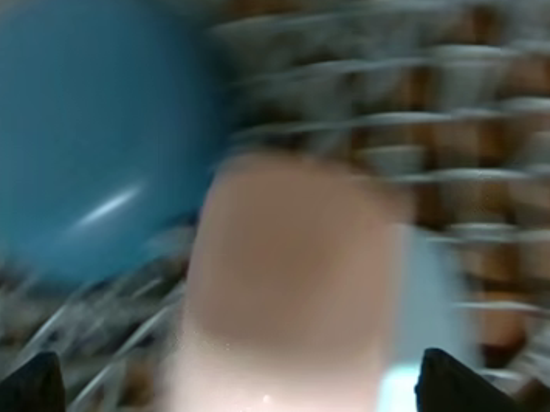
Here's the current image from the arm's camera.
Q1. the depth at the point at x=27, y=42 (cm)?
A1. 28.1 cm

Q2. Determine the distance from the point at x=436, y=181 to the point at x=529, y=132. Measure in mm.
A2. 59 mm

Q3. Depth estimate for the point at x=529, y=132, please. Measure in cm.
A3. 29.9 cm

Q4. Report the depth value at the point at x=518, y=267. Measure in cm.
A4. 29.4 cm

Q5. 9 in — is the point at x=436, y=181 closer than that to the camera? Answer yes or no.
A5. No

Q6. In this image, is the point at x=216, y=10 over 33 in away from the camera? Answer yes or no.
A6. No

